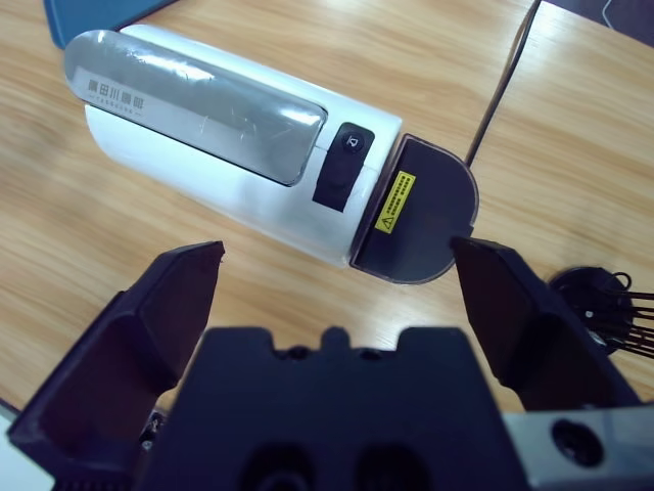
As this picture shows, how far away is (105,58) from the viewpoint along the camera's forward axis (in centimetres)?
17.8

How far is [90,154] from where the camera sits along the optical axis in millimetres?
417

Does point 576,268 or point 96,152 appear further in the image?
point 96,152

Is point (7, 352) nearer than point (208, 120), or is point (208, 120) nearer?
point (208, 120)

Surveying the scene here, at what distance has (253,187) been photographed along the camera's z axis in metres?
0.183

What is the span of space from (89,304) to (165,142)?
35.0 cm

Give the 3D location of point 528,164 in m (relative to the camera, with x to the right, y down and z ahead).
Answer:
(0.240, -0.118, 0.375)

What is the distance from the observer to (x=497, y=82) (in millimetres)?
381

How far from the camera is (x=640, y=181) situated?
1.194ft

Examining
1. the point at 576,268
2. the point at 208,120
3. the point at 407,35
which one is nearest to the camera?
the point at 208,120

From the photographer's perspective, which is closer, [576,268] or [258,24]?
[576,268]

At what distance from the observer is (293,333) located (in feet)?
1.275

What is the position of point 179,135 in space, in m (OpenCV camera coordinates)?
(-0.092, -0.073, 0.179)

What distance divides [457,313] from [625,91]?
0.353 meters

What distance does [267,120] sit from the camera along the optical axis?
17.2 centimetres

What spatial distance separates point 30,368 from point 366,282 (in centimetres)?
48.8

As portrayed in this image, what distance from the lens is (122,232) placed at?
16.14 inches

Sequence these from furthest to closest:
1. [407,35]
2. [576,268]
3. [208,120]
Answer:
1. [407,35]
2. [576,268]
3. [208,120]

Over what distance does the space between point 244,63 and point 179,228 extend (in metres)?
0.275

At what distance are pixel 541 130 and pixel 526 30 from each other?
0.130m

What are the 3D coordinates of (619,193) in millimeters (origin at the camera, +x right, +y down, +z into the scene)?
(350, -81, 366)

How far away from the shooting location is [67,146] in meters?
0.420

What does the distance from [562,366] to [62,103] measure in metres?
0.619
